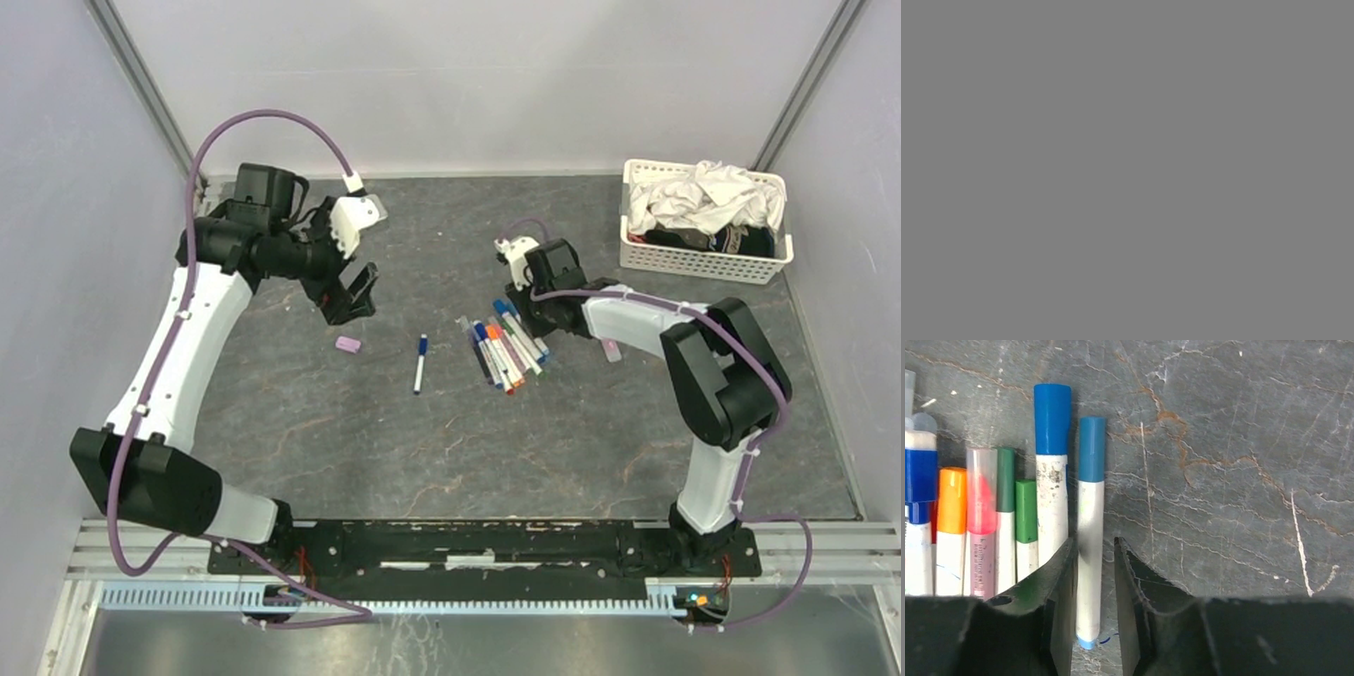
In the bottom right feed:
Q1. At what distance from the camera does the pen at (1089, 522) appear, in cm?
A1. roughly 14.9 centimeters

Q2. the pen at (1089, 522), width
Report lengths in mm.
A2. roughly 13 millimeters

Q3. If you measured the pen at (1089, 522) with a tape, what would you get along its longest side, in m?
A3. roughly 0.120 meters

